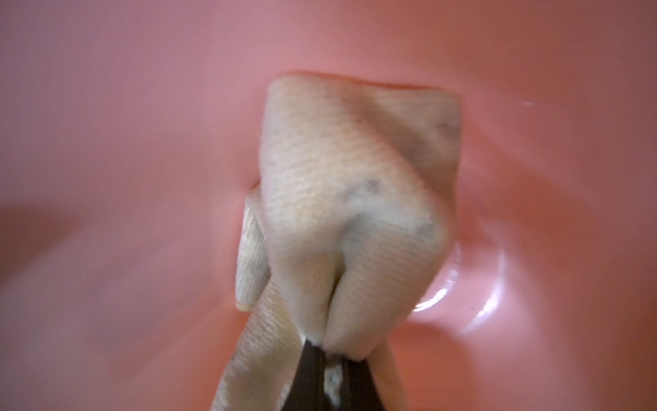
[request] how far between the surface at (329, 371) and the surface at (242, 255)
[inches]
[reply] ~3.2 in
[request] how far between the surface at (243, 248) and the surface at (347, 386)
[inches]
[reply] ~3.4 in
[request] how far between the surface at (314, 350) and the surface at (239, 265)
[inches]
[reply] ~2.9 in
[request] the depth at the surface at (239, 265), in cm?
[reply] Maybe 13.5 cm.
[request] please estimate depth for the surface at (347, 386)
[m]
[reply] About 0.071 m.
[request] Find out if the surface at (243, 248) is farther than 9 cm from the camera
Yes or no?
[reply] Yes
